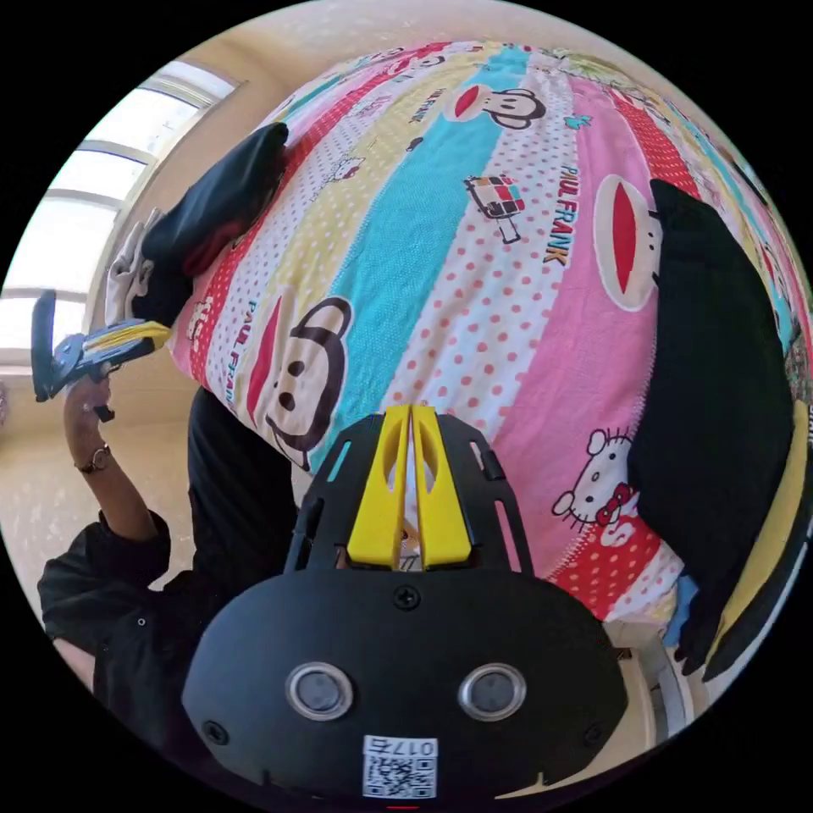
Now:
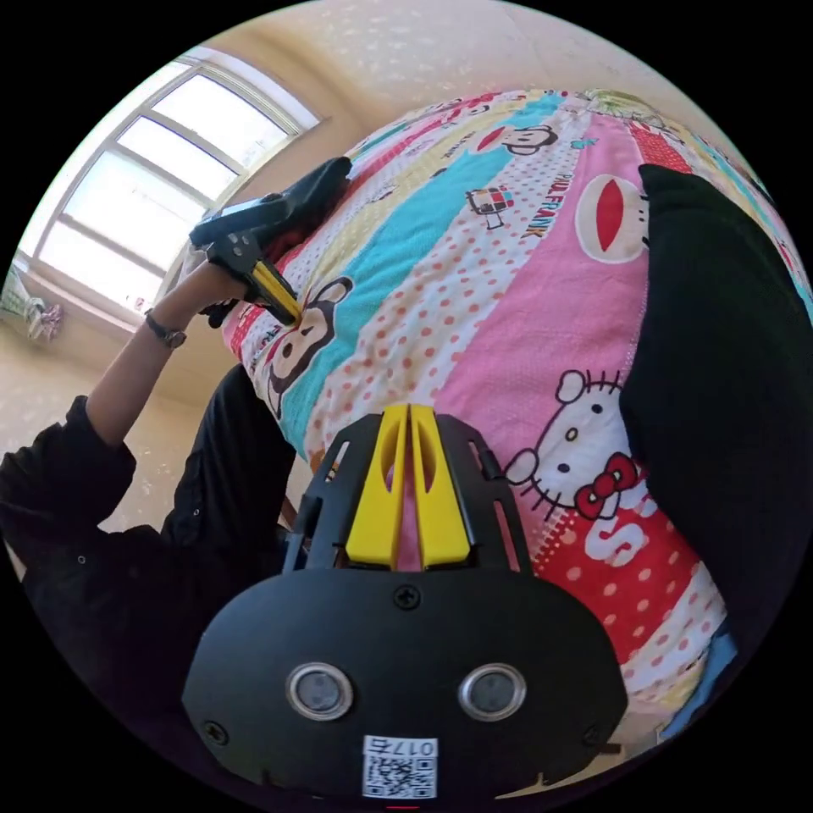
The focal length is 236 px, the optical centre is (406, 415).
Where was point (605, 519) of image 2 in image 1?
[612, 523]
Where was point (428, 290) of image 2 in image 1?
[455, 326]
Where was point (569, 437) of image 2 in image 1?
[594, 478]
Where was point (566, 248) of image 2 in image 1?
[590, 286]
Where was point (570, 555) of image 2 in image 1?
[593, 548]
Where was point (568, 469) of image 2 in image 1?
[592, 499]
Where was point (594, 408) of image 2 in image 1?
[610, 456]
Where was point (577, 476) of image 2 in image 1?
[598, 502]
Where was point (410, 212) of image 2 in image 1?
[399, 203]
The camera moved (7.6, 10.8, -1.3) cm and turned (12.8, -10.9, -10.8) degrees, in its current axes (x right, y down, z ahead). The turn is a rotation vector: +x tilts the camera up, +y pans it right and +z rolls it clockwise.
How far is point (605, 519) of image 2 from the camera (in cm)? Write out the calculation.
Same point in image 1: (612, 523)
Lens distortion: too large to triangulate
Estimated depth ≈ 10.4 cm
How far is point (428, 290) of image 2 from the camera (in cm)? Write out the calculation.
Same point in image 1: (455, 326)
Lens distortion: too large to triangulate
Estimated depth ≈ 22.2 cm
